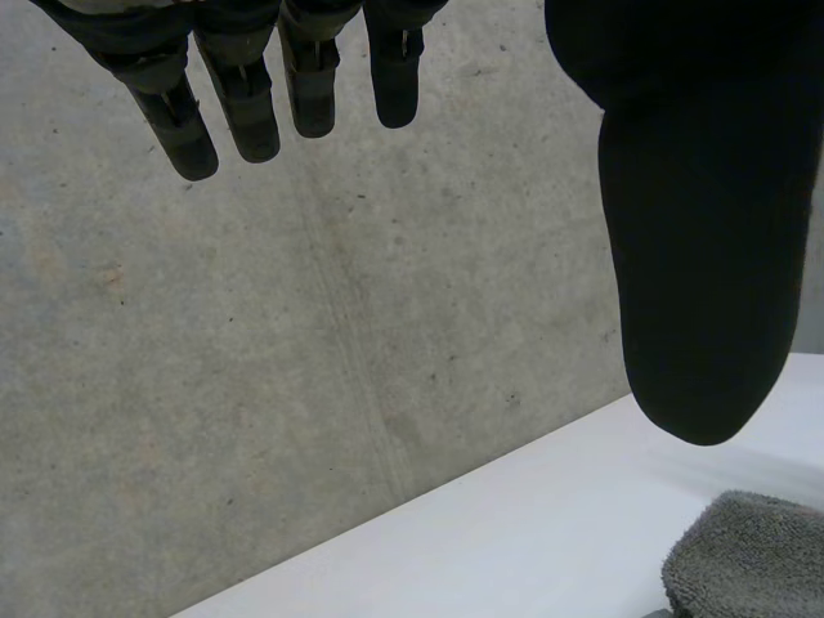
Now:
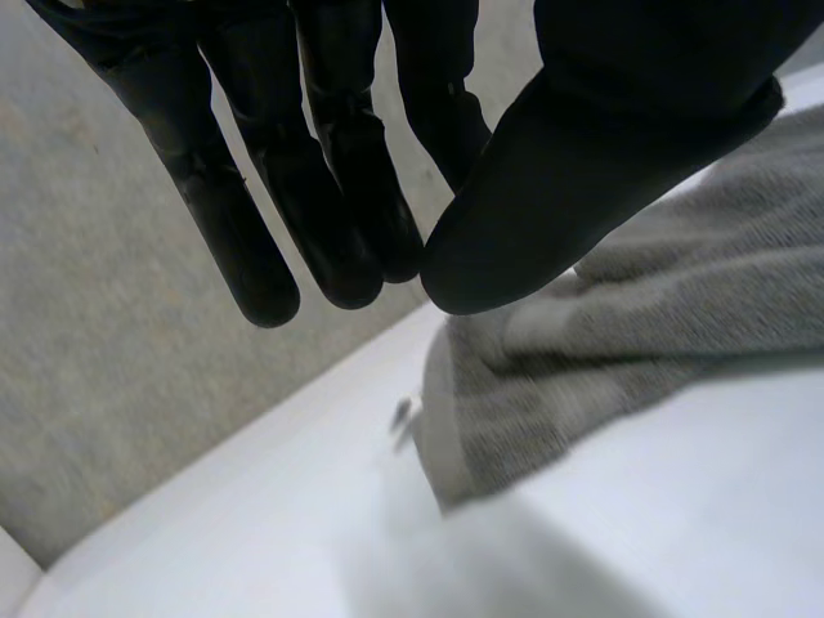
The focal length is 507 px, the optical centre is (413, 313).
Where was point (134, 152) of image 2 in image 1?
[158, 311]
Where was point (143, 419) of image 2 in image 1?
[81, 584]
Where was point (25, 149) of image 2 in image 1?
[54, 293]
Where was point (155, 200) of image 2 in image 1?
[164, 360]
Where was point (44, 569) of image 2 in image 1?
out of view
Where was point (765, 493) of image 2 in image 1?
out of view
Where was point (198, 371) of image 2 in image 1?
[156, 539]
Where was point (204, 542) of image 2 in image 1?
out of view
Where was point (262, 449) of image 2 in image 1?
out of view
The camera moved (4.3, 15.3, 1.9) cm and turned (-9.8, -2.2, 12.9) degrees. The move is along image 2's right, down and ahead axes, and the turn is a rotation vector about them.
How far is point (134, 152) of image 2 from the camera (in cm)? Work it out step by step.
Match in image 1: (158, 311)
Lens distortion: small
Without the rotation = (158, 311) rotated by (9.8, 2.2, -12.9) degrees = (177, 280)
Disparity in y = 280 - 152 = 128 px
Pixels from centre = 280 - 313 = -33 px
Depth = (focal length * move down - pixels from centre * move ahead) / disparity = (507 * 15.3 - (-33) * 1.9) / 128 = (7757.1 - (-62.7)) / 128 = 7819.8 / 128 = 61.1 cm
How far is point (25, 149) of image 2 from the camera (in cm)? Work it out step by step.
Match in image 1: (54, 293)
Lens distortion: small
Without the rotation = (54, 293) rotated by (9.8, 2.2, -12.9) degrees = (75, 285)
Disparity in y = 285 - 149 = 136 px
Pixels from centre = 285 - 313 = -28 px
Depth = (focal length * move down - pixels from centre * move ahead) / disparity = (507 * 15.3 - (-28) * 1.9) / 136 = (7757.1 - (-53.2)) / 136 = 7810.3 / 136 = 57.4 cm
